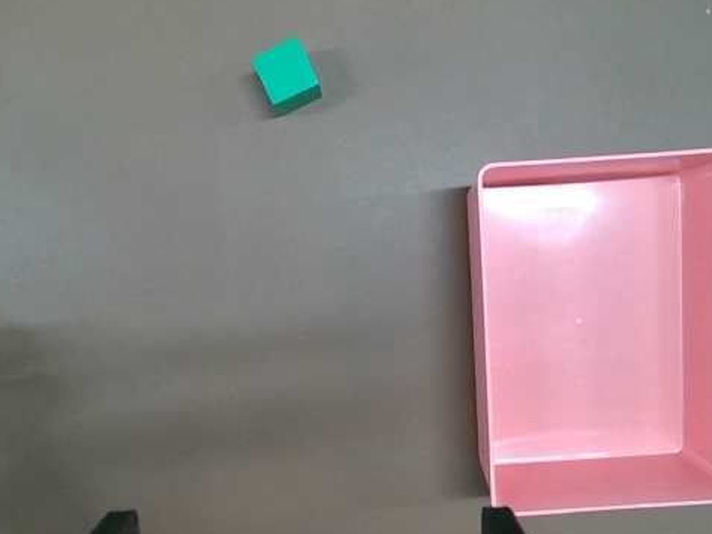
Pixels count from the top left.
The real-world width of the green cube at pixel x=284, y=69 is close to 5 centimeters.
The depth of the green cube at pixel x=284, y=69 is 55 centimeters.
